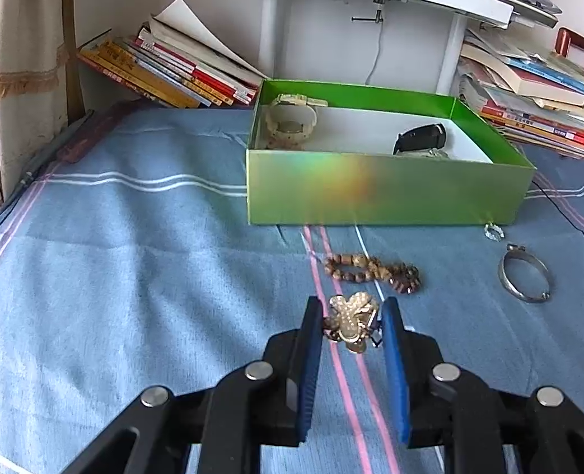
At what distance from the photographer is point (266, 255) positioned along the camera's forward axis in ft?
0.90

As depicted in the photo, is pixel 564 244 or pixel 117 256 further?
pixel 564 244

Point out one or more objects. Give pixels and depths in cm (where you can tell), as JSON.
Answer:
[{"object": "green box", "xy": [383, 188], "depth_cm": 27.8}, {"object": "curtain", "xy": [2, 31]}, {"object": "small silver ring", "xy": [492, 232]}, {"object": "beige watch", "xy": [289, 120], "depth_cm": 41.7}, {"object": "brown bead bracelet", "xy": [372, 271]}, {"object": "silver bangle", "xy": [527, 275]}]

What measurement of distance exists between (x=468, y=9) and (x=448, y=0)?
1.18 inches

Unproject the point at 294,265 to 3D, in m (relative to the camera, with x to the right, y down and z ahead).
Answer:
(0.002, 0.022, 0.268)

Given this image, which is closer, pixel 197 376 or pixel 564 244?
pixel 197 376

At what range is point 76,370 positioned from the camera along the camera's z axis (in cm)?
18.5

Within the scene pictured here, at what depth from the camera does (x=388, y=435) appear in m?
0.17

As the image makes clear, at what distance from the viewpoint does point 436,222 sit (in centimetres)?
30.6

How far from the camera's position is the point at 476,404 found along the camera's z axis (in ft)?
0.20

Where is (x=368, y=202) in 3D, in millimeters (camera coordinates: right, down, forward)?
(65, -30, 288)

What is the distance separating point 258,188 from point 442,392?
0.23 m

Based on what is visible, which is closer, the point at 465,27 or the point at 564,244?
the point at 564,244

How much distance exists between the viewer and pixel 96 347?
0.660 feet

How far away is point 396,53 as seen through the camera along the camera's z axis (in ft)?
1.93

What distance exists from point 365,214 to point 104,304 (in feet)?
0.75

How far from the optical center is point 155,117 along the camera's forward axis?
1.510 feet

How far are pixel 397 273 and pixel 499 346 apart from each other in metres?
0.10
